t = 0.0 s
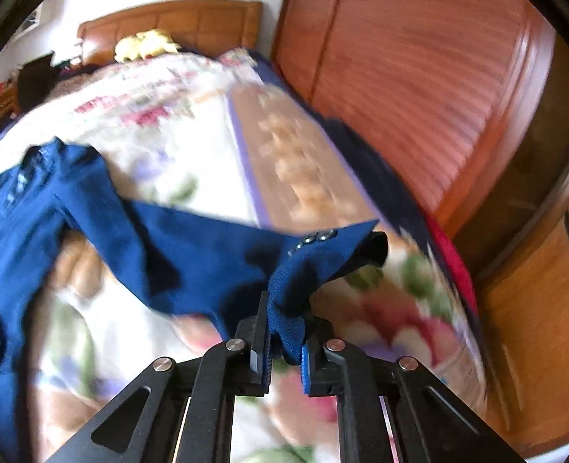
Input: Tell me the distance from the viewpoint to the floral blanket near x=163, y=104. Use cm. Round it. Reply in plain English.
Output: The floral blanket near x=163, y=104 is at a depth of 53 cm.
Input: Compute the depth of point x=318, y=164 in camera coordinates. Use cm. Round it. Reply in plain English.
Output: Point x=318, y=164 appears at a camera distance of 33 cm.
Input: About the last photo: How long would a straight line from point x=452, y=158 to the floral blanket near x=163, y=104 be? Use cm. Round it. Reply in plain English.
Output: Point x=452, y=158 and the floral blanket near x=163, y=104 are 68 cm apart.
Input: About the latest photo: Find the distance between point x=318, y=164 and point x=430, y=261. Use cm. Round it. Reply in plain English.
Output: distance from point x=318, y=164 to point x=430, y=261 is roughly 20 cm
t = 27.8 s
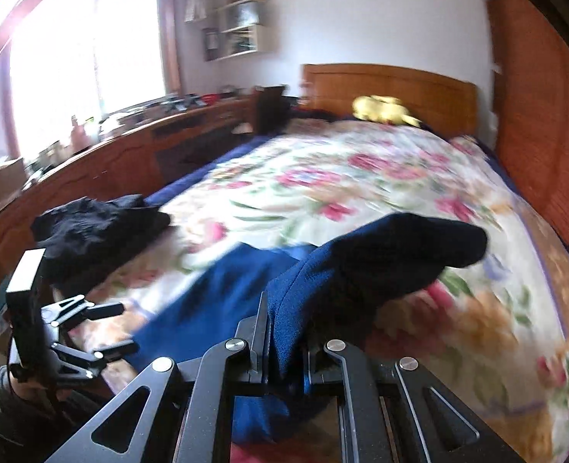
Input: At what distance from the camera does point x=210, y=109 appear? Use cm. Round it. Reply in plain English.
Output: Seen from the camera, point x=210, y=109 lies at a depth of 158 cm.
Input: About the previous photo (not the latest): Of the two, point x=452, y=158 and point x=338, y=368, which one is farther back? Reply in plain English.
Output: Of the two, point x=452, y=158 and point x=338, y=368, the farther is point x=452, y=158.
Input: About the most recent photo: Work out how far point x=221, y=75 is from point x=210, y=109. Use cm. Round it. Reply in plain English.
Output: The Euclidean distance from point x=221, y=75 to point x=210, y=109 measures 65 cm.
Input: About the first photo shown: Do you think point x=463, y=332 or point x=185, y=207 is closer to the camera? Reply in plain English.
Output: Depth-wise, of point x=463, y=332 and point x=185, y=207, the nearer is point x=463, y=332.
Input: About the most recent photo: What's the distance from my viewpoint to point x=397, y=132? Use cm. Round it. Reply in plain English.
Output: The camera sees point x=397, y=132 at a depth of 140 cm.
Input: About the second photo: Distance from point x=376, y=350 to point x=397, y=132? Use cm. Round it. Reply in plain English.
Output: Measured point to point, point x=397, y=132 and point x=376, y=350 are 152 cm apart.
